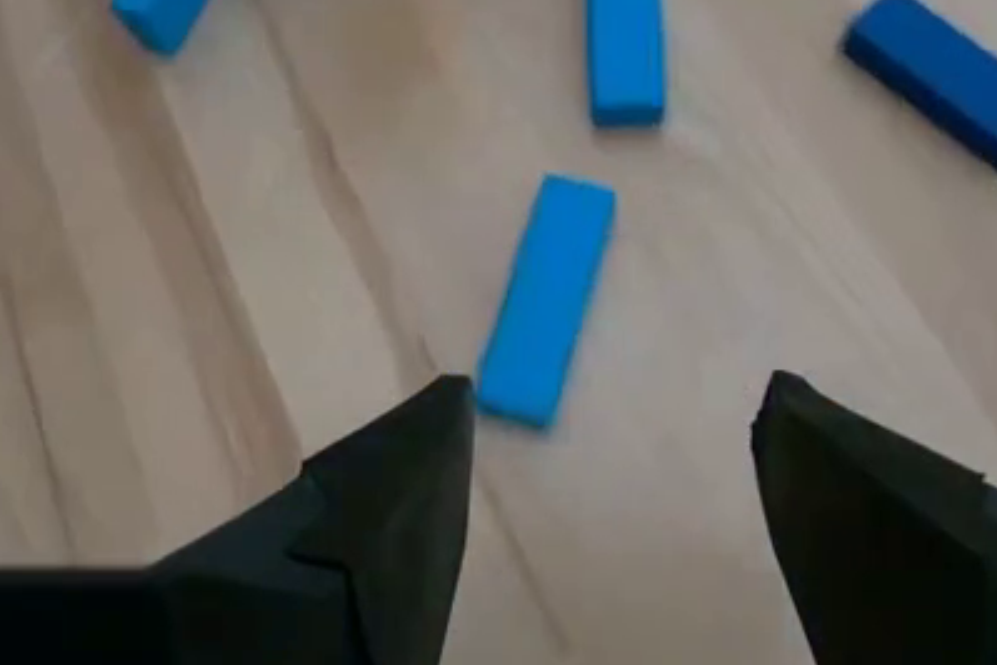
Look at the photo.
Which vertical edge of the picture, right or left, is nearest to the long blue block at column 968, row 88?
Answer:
Right.
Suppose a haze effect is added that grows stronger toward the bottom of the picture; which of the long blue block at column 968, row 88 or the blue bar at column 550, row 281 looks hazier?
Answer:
The blue bar.
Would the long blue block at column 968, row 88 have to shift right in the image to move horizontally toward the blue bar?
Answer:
No.
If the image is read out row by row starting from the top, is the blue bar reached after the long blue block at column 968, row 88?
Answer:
Yes.
